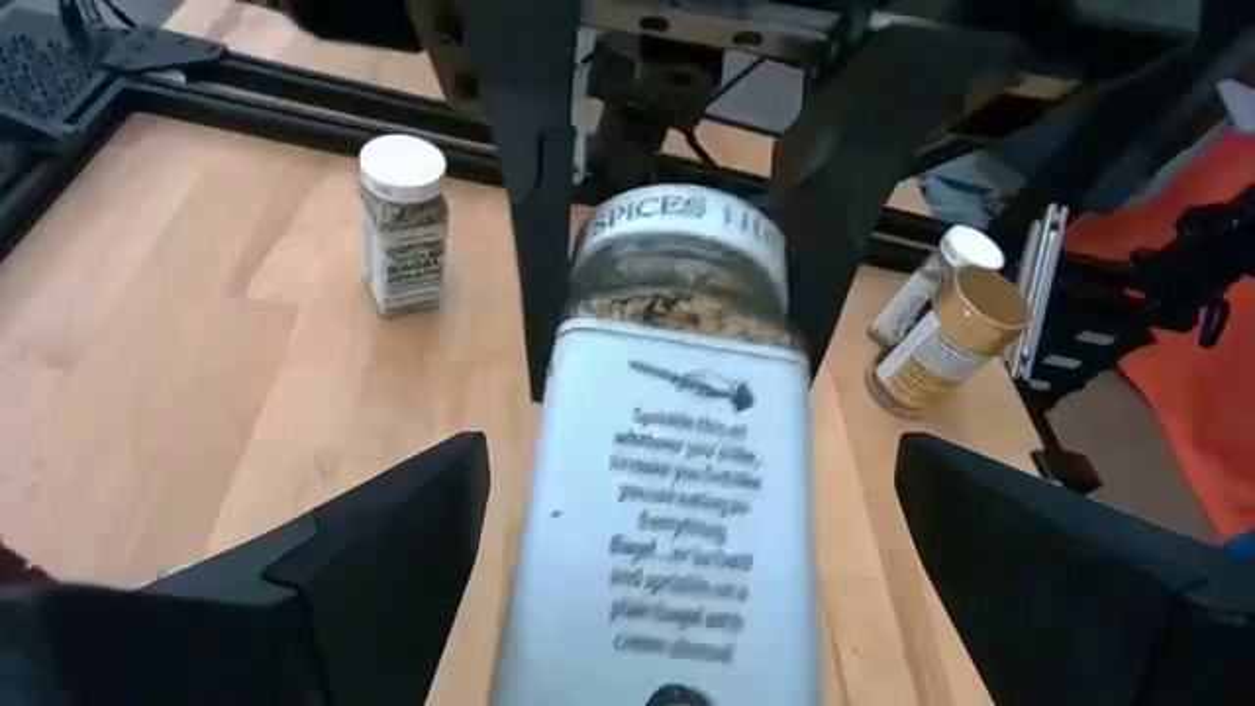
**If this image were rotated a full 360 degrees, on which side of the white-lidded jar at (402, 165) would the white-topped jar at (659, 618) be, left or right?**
right

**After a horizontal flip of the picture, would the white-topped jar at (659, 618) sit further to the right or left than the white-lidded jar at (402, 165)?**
left

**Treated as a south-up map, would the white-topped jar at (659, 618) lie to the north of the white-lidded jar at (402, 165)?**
yes

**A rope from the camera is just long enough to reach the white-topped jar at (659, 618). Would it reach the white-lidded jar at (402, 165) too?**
no

